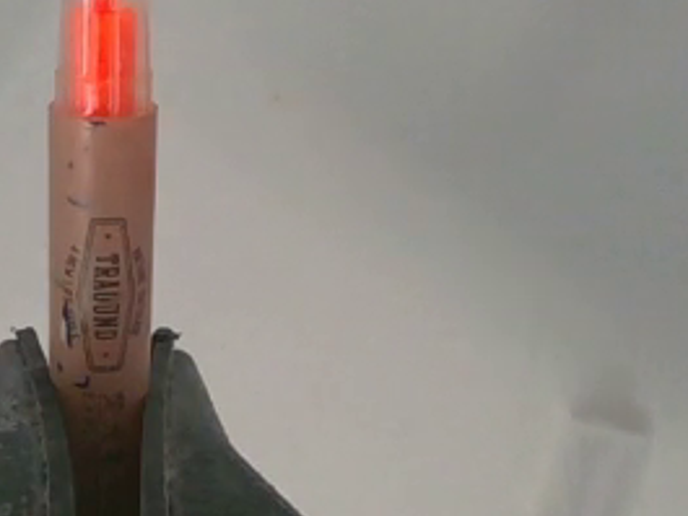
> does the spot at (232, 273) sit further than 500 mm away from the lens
No.
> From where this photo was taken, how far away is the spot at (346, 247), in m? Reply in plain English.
Along the camera's viewing axis, the spot at (346, 247) is 0.235 m out.
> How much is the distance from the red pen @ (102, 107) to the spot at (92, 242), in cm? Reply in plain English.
The vector from the red pen @ (102, 107) to the spot at (92, 242) has a length of 1.4 cm.
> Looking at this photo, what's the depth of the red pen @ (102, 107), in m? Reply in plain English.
Relative to the camera, the red pen @ (102, 107) sits at a depth of 0.106 m.
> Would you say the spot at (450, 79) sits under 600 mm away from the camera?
Yes.
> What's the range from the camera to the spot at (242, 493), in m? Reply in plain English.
The spot at (242, 493) is at a depth of 0.094 m.
